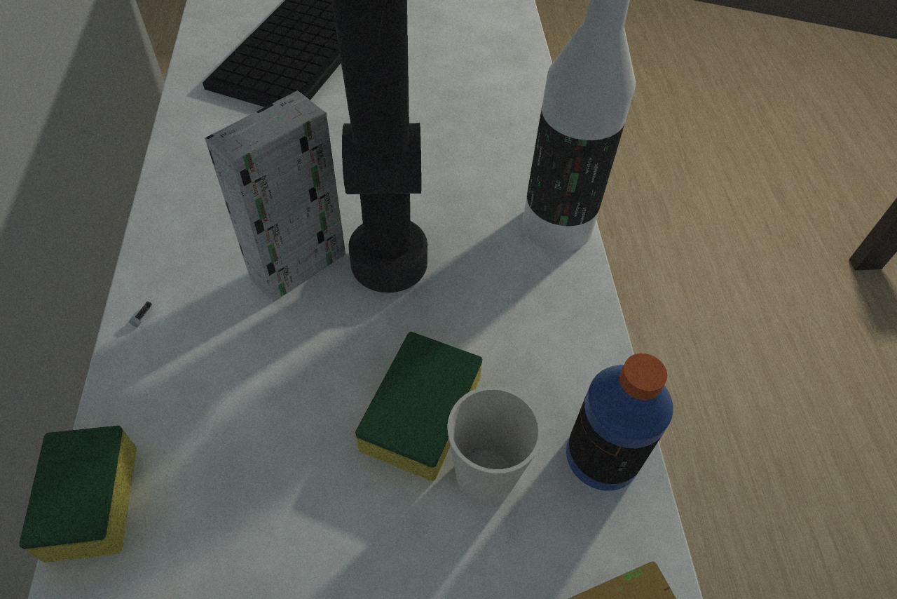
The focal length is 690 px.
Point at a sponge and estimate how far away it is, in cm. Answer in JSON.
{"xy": [418, 405], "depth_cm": 57.2}
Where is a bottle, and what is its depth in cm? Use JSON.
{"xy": [620, 423], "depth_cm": 48.9}
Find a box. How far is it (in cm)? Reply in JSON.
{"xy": [281, 192], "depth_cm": 58.5}
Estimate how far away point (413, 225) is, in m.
0.691
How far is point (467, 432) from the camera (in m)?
0.551
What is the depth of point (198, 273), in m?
0.690
